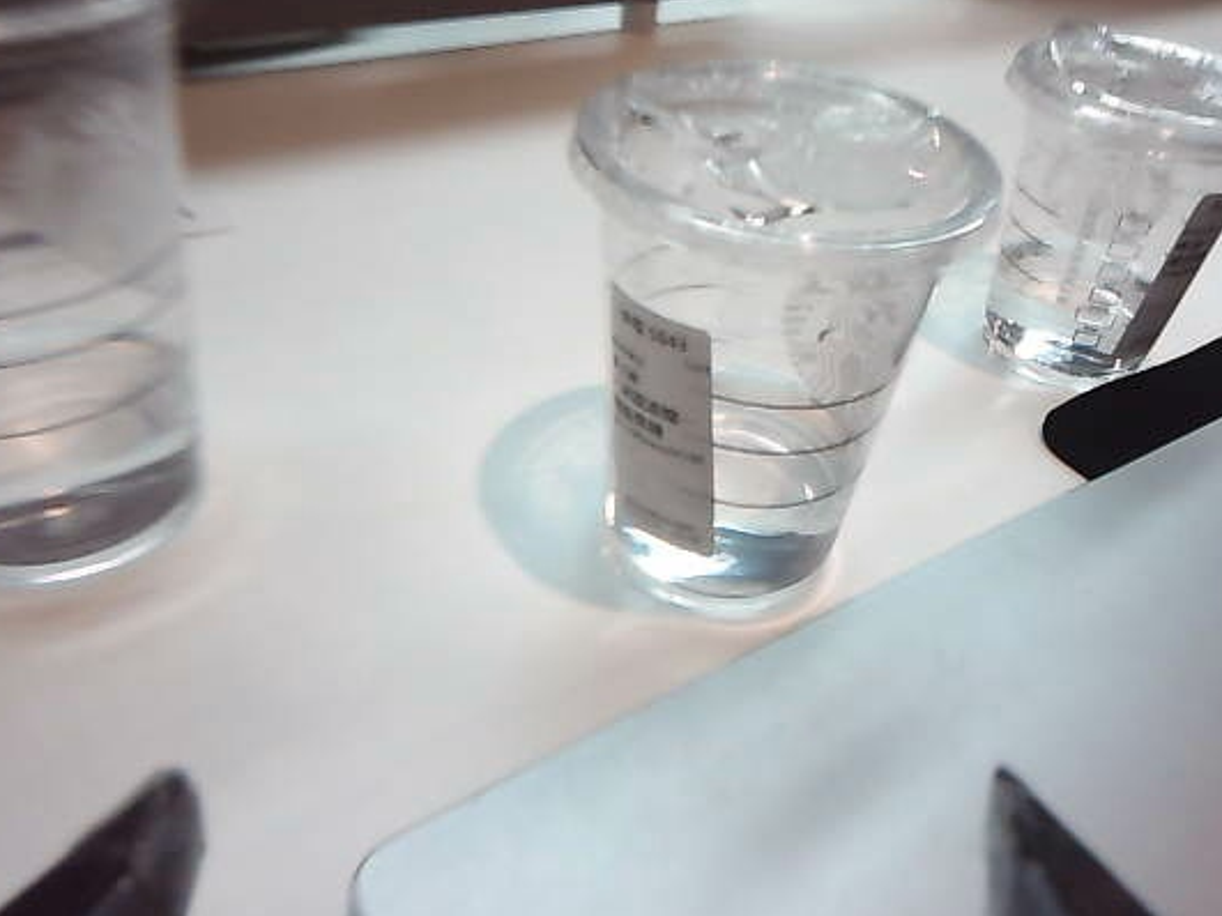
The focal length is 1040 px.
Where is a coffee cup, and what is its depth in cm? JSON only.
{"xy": [776, 334], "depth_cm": 21.6}
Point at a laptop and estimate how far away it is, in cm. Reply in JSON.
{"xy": [1039, 714], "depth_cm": 23.8}
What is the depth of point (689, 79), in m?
0.242
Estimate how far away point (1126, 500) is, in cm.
30.2
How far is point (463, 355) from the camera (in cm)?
36.6
